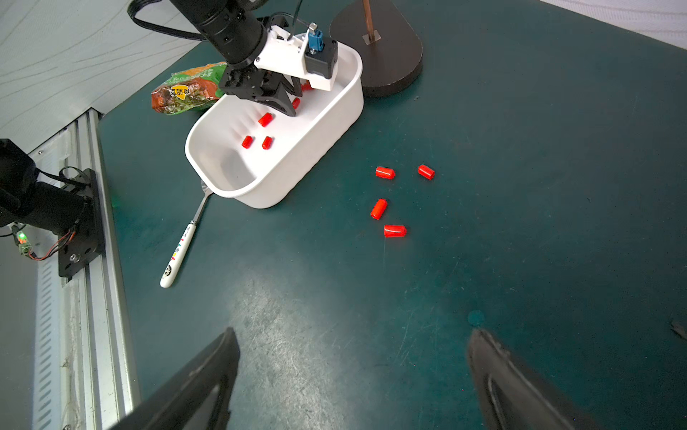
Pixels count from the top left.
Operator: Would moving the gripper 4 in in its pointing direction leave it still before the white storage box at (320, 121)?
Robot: yes
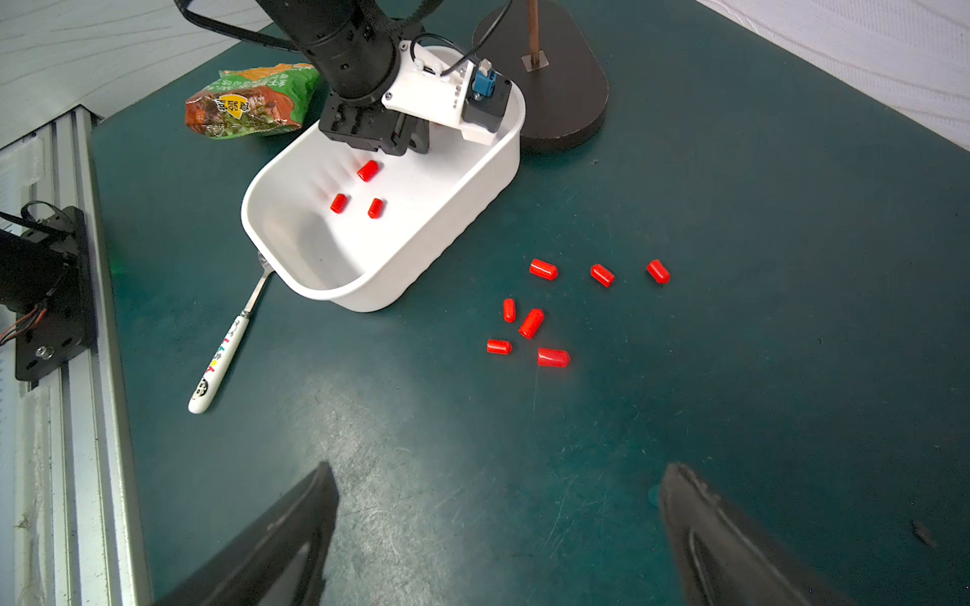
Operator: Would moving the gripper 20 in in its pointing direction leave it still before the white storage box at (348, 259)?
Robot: no
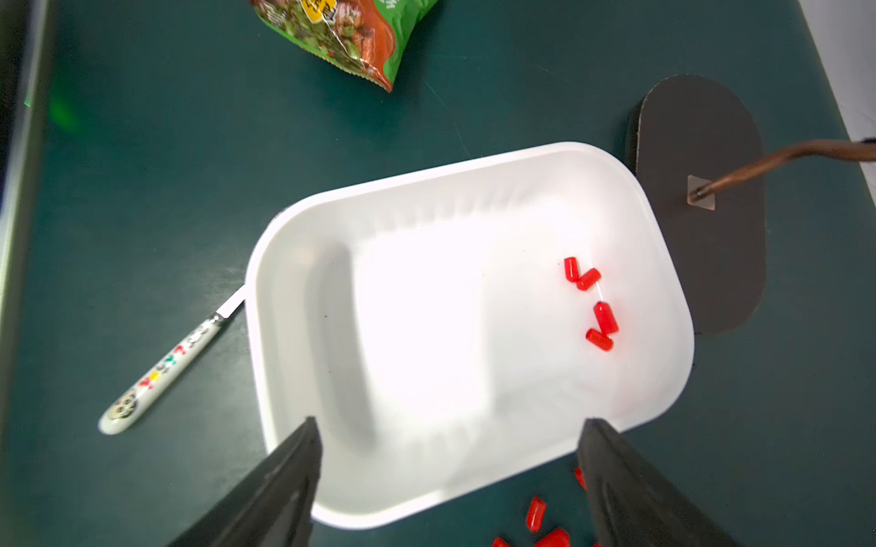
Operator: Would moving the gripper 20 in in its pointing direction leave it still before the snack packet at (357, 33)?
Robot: no
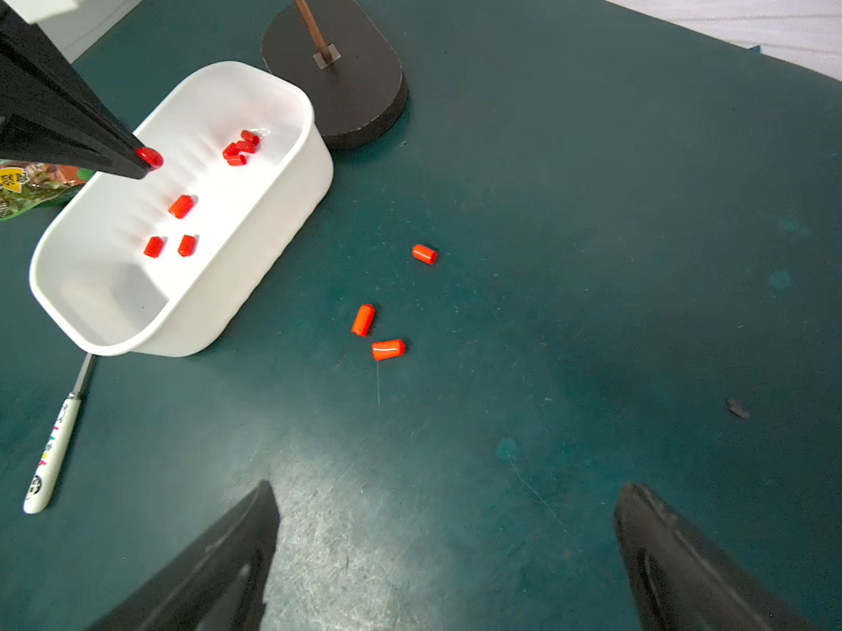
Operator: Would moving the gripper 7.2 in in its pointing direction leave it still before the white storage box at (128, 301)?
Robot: yes
